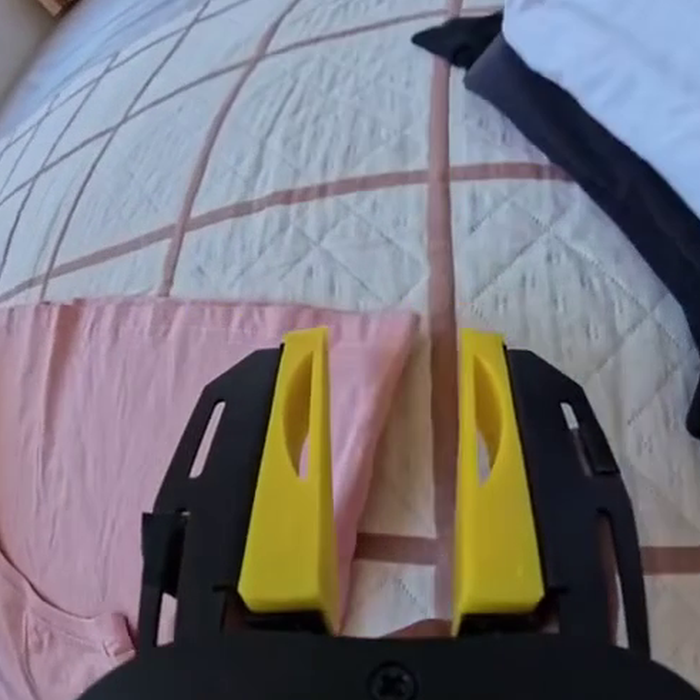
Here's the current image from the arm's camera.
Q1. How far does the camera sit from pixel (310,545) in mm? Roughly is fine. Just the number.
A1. 65

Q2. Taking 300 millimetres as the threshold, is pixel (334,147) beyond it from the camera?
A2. no

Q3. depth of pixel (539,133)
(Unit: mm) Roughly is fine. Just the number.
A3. 151

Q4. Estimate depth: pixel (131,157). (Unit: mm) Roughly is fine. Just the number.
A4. 299

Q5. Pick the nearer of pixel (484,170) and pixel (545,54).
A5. pixel (545,54)

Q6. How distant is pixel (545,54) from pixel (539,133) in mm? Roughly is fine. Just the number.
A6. 38

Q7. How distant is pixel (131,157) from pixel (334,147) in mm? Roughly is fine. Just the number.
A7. 204

